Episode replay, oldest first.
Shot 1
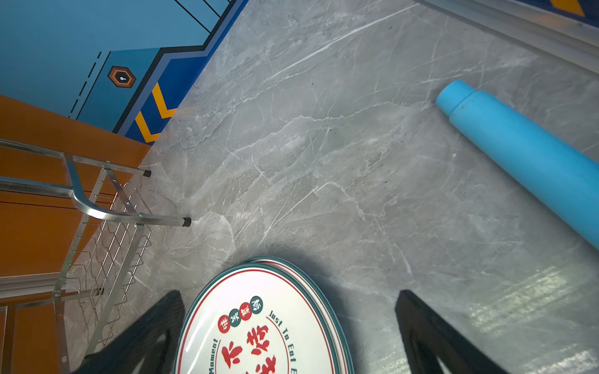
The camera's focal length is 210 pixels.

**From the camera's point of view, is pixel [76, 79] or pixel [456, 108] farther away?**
Farther: pixel [76, 79]

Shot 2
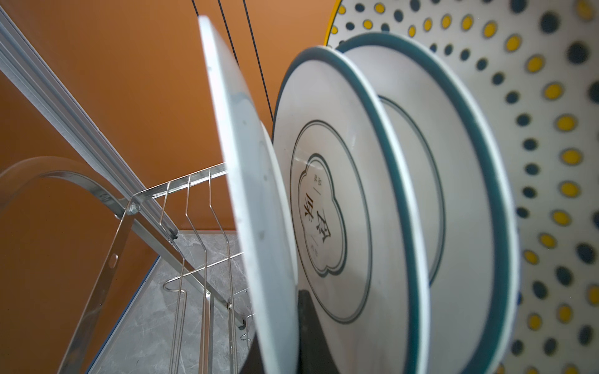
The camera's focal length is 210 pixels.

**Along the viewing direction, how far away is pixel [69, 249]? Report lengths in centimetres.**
Looks like 42.7 cm.

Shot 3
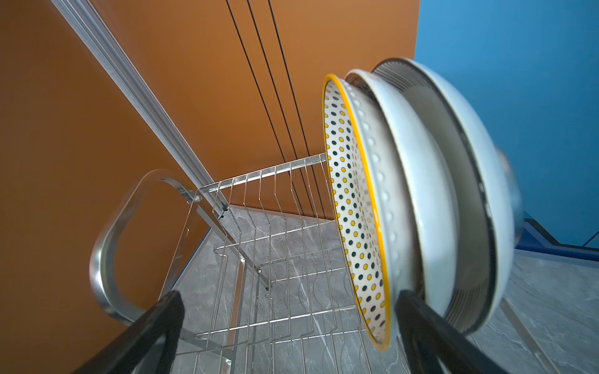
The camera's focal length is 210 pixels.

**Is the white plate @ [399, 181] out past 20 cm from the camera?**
No

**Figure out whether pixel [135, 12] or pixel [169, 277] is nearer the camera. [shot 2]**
That's pixel [135, 12].

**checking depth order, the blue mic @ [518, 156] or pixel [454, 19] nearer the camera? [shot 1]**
The blue mic @ [518, 156] is the nearer one.

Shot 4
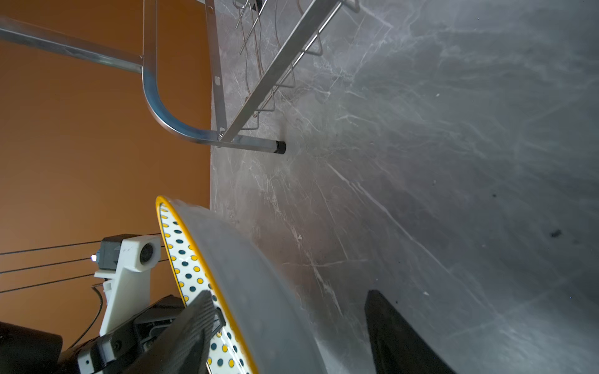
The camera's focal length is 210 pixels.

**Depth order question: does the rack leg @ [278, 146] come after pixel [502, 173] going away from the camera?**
Yes

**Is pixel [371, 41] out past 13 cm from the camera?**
Yes

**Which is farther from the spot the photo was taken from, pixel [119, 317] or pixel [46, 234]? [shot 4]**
Pixel [46, 234] is deeper.

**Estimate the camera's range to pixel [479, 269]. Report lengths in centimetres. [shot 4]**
11.8 cm, roughly.

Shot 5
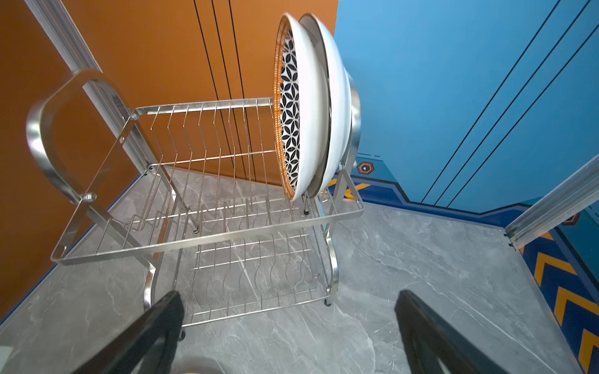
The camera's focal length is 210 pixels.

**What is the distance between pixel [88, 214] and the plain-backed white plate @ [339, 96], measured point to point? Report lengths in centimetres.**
About 29.2 cm, straight-line.

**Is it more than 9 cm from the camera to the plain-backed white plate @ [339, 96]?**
Yes

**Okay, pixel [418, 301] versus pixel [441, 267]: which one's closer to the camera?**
Pixel [418, 301] is in front.

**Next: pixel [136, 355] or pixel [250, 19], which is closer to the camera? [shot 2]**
Pixel [250, 19] is closer to the camera.

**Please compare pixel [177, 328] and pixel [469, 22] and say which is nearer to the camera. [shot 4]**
Should be pixel [177, 328].

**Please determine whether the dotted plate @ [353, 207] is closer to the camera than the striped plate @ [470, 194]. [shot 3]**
No

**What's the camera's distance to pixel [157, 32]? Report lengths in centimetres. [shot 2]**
32.6 cm from the camera.

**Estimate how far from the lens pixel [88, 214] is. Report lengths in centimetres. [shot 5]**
23.6 cm, roughly.

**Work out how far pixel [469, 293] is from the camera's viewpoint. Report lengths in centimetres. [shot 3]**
The depth is 10.5 cm.

